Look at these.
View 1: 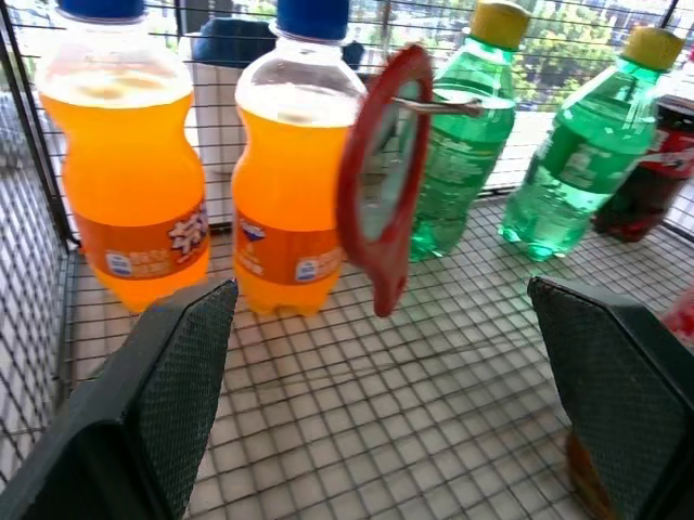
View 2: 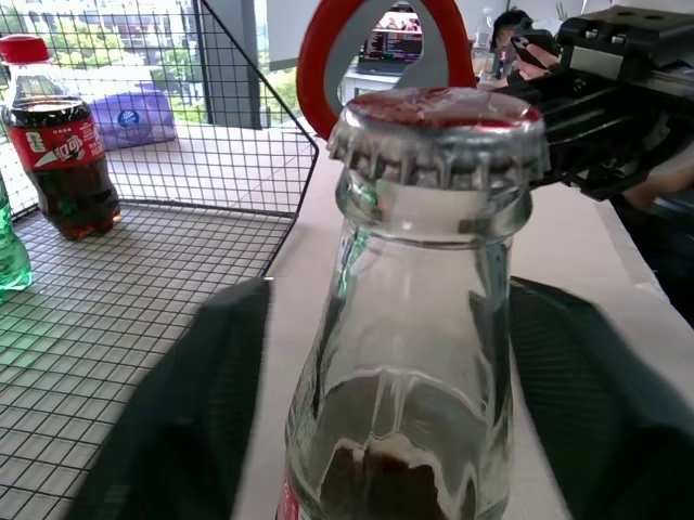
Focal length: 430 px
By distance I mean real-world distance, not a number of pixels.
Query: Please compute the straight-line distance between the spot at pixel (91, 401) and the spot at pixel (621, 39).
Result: 279 millimetres
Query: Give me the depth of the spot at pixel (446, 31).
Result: 99 millimetres
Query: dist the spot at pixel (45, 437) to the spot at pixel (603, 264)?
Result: 394 millimetres
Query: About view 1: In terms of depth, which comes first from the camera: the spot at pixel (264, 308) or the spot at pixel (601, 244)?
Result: the spot at pixel (264, 308)
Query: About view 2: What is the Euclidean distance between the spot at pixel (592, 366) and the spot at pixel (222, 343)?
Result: 60 millimetres
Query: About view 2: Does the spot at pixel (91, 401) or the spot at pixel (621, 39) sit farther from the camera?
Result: the spot at pixel (91, 401)
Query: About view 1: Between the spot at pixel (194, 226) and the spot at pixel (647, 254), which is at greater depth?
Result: the spot at pixel (647, 254)
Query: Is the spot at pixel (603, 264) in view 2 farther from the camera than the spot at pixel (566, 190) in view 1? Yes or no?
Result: yes
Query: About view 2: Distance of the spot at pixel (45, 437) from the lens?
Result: 207 millimetres
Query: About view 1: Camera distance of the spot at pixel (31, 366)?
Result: 195 millimetres
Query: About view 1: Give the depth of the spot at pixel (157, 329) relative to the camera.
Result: 69 millimetres
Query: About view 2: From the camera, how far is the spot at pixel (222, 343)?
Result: 73 millimetres
